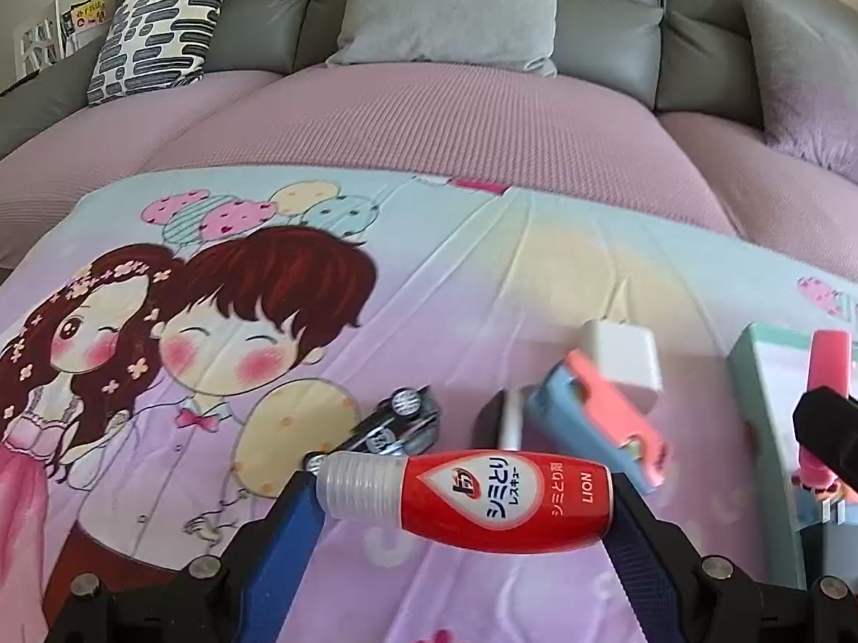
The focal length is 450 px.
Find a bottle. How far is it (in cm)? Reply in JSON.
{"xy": [480, 500], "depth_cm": 10.2}
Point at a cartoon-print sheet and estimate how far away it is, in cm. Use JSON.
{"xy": [203, 331], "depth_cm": 23.3}
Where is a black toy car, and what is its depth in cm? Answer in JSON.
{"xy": [404, 425], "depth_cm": 18.2}
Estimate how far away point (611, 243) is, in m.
0.313
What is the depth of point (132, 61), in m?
0.613
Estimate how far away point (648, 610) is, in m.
0.076
